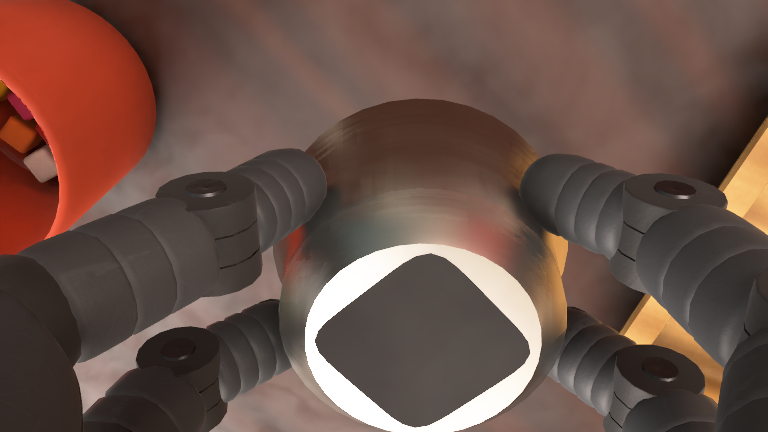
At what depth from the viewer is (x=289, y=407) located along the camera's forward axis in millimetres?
378

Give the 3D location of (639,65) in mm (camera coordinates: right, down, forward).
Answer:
(115, -68, 282)

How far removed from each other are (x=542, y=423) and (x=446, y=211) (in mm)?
307

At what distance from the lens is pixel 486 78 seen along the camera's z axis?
287mm

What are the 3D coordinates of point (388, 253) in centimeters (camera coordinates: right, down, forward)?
(0.1, 0.6, 10.8)

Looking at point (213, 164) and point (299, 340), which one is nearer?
point (299, 340)

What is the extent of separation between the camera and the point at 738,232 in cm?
9.0

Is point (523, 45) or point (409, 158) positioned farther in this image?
point (523, 45)

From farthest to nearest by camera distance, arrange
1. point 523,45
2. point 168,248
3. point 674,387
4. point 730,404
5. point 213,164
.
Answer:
point 213,164
point 523,45
point 674,387
point 168,248
point 730,404

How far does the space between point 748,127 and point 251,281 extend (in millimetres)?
273

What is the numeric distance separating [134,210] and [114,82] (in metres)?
0.187

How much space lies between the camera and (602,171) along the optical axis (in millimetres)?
114

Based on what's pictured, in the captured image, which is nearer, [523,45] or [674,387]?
[674,387]

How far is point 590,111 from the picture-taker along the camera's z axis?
0.960 ft

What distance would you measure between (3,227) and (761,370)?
0.287m

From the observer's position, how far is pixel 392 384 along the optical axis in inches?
4.77

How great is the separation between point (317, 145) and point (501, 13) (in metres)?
0.168

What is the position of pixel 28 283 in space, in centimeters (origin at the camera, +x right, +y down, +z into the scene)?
(-4.4, 0.8, 7.8)

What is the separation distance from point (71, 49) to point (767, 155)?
11.38 inches

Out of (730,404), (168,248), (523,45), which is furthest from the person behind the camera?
(523,45)

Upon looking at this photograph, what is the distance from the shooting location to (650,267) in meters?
0.097

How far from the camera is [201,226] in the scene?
9.7 centimetres

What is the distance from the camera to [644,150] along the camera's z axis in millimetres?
300
